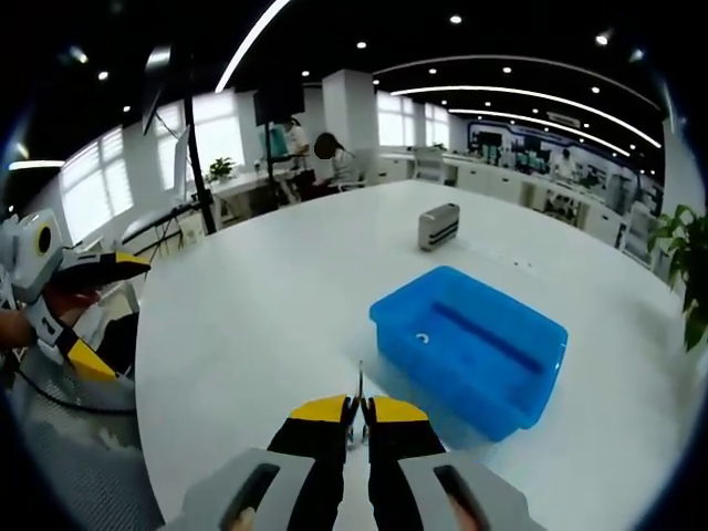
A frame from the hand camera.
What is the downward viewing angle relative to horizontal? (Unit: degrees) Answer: 29°.
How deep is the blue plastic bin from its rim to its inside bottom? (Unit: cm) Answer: 4.8cm.
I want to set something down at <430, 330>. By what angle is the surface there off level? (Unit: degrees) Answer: 3°.
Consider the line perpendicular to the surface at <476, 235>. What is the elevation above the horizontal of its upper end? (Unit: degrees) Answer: 90°.
